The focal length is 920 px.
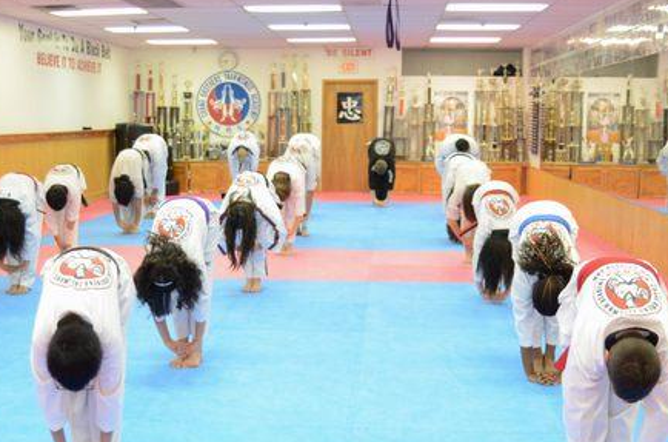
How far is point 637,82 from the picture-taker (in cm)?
1004

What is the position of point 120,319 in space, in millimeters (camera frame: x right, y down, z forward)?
(-862, 398, 3661)

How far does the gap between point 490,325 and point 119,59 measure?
11.9 m

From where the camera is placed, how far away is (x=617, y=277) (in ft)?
11.1

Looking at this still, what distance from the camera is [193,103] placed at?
17272mm

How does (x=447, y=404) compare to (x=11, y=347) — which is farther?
(x=11, y=347)

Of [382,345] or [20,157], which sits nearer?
[382,345]

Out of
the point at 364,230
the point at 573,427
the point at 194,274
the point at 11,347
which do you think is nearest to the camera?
the point at 573,427

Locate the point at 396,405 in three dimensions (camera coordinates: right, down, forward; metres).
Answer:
(0.33, 0.99, 4.91)

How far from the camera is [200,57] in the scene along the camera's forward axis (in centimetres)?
1722

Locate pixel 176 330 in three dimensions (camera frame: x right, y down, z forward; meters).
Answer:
(-0.97, 0.67, 5.58)

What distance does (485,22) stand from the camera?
517 inches

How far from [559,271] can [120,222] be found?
762 centimetres

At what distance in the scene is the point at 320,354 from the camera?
19.4 feet

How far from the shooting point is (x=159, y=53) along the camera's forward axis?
681 inches

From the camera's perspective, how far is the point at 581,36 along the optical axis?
12.9 m

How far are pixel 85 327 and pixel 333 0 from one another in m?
8.07

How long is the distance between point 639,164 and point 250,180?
5.00 metres

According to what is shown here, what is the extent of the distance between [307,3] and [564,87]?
14.7 feet

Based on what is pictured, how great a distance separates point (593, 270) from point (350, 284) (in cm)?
484

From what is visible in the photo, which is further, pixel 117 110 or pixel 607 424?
pixel 117 110

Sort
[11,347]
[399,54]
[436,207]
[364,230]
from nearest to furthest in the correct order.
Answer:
[11,347], [364,230], [436,207], [399,54]

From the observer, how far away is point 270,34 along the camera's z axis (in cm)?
1485
